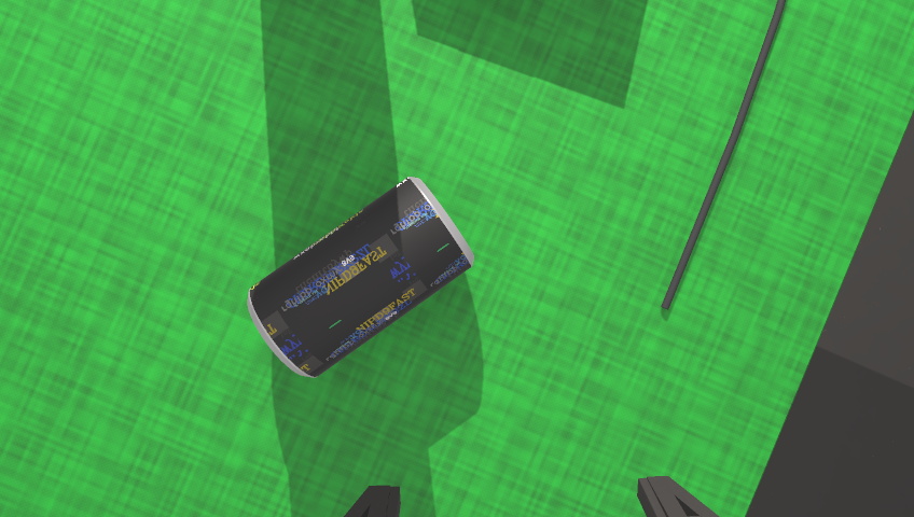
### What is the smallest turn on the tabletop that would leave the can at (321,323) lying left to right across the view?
about 35 degrees

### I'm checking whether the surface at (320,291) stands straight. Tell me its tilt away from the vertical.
about 81 degrees

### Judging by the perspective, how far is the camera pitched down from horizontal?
about 88 degrees

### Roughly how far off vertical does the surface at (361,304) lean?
about 66 degrees

